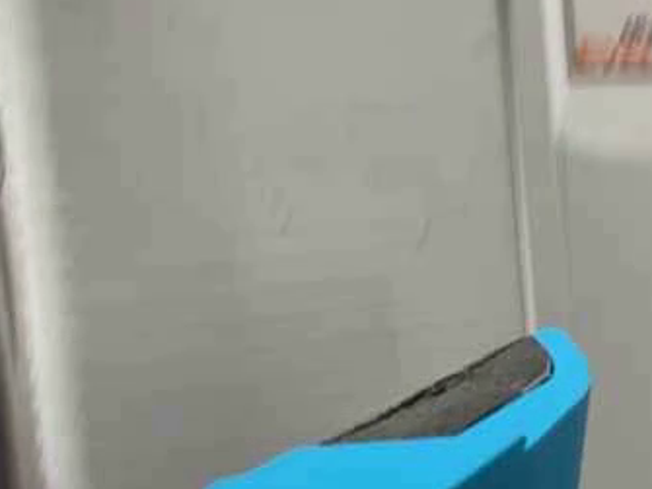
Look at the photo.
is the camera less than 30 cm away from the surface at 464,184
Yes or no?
Yes

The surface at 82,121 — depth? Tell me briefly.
The surface at 82,121 sits about 18.0 cm away.

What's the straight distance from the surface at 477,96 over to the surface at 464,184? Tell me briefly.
Straight line: 2.0 cm.

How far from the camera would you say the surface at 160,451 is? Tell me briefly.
Its depth is about 18.5 cm.

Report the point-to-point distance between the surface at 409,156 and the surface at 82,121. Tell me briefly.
About 6.7 cm, straight-line.

